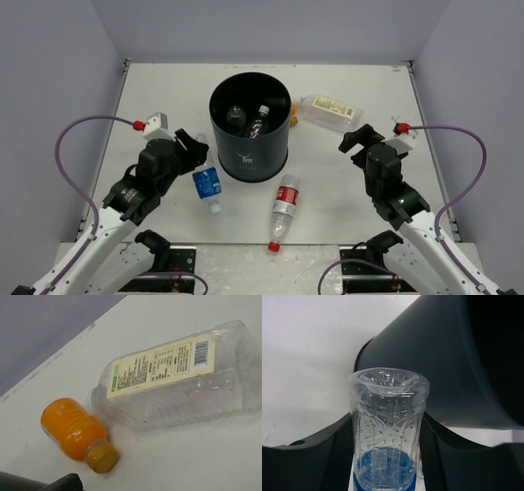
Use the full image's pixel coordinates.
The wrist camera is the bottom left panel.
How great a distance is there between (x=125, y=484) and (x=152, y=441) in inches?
2.56

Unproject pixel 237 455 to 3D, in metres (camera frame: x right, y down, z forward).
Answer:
(0.114, 0.067, 0.343)

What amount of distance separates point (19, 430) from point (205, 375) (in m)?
0.413

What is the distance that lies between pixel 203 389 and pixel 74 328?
15.71 inches

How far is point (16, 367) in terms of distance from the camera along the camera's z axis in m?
0.714

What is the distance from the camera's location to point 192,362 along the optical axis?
1.089 ft

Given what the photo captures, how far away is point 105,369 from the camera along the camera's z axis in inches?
16.77

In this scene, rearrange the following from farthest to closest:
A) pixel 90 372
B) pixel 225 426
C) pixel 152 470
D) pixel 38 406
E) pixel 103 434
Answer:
pixel 38 406
pixel 90 372
pixel 103 434
pixel 152 470
pixel 225 426

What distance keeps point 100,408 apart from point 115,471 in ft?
0.286

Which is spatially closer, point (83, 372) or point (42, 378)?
point (83, 372)

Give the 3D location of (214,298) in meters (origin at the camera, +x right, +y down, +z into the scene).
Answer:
(0.117, -0.131, 0.470)

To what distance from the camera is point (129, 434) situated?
0.452 metres

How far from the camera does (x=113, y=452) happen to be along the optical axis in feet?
1.409

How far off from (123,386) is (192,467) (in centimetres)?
12.1

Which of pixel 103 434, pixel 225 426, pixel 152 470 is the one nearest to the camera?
pixel 225 426

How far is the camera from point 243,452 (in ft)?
1.114

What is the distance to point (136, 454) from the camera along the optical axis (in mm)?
431

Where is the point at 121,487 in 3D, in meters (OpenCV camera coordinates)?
(-0.012, 0.121, 0.420)

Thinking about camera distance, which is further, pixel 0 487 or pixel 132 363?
pixel 132 363

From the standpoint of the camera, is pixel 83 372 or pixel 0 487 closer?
pixel 0 487

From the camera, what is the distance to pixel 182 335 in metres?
0.476

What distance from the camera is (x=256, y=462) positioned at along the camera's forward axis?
0.325 metres

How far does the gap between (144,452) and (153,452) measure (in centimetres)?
1.4
